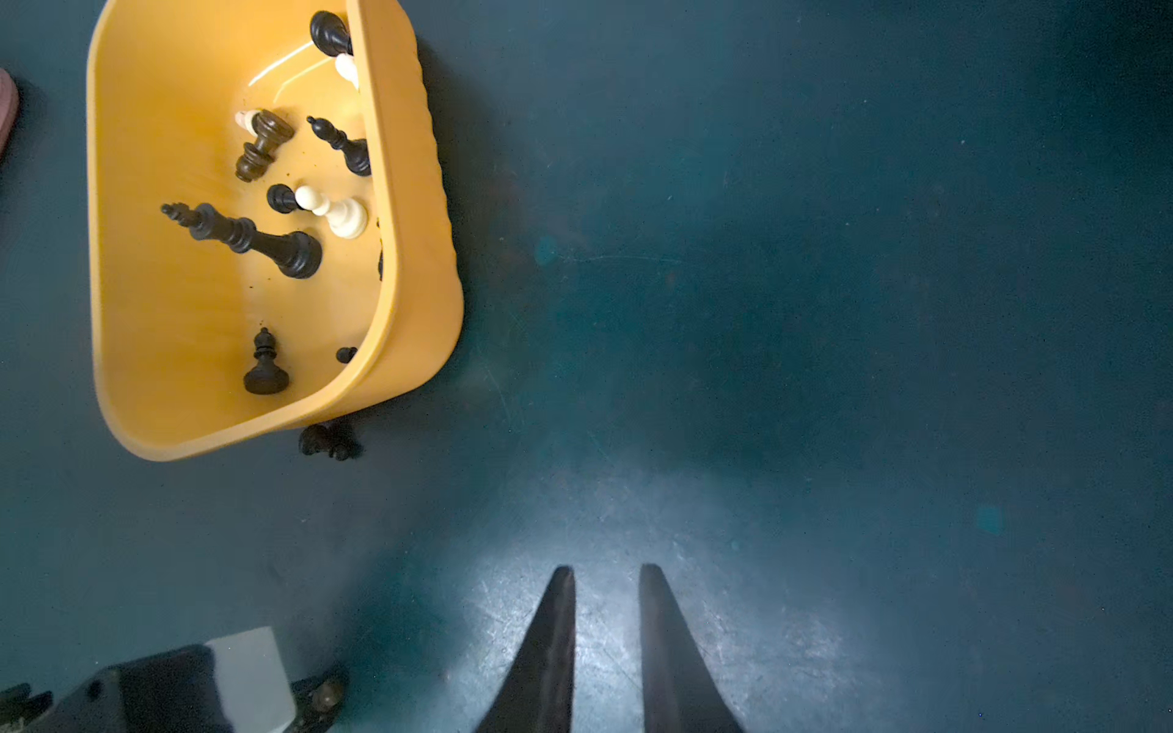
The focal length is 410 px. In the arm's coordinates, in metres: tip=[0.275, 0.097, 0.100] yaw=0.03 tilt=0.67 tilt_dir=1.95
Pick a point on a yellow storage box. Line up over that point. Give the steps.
Yellow storage box: at (420, 285)
Going straight down, the gripper lands at: (649, 516)
Offset right in the image ≈ -0.084 m
Offset up in the image ≈ 0.090 m
Image right, in the arm's axes = (cos(yaw), sin(yaw)) = (cos(0.03), sin(0.03)) = (1.000, 0.030)
Image up, in the arm's axes = (-sin(yaw), cos(yaw)) = (-0.030, 1.000)
Move = offset right × image right + offset up × image up = -0.084 × (1.000, 0.030) + 0.090 × (-0.030, 1.000) = (-0.087, 0.087) m
Goal = tip + move = (0.275, 0.097) + (-0.087, 0.087) = (0.188, 0.184) m
Length of the move = √((-0.087)² + 0.087²) = 0.123 m
Lined up to begin with (within 0.02 m)? 0.123 ≥ 0.02, so no
